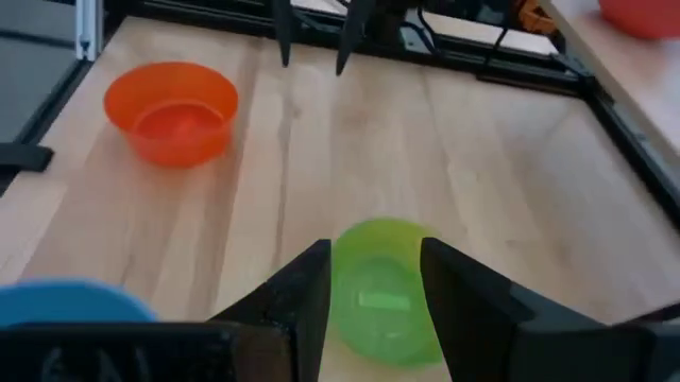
[request] Turned upside down by a half turn, would the image show the blue bowl @ (48, 300) in its left half?
[reply] No.
[request] Which way should a virtual pan shift the view, right or left, so that the orange bowl @ (171, 101) drifts toward the centre?
[reply] Left.
